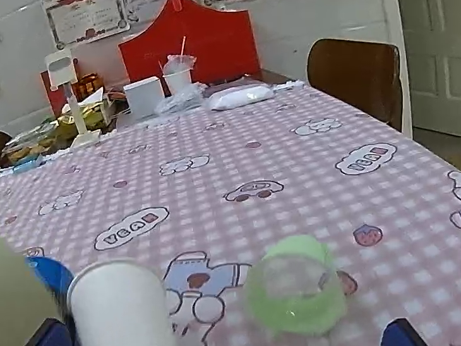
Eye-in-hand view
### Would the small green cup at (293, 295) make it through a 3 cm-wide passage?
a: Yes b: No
b: No

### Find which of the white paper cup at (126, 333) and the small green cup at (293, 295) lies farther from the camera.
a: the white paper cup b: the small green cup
b: the small green cup

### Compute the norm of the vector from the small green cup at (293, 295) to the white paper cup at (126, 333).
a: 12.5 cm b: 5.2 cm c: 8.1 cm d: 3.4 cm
a: 12.5 cm

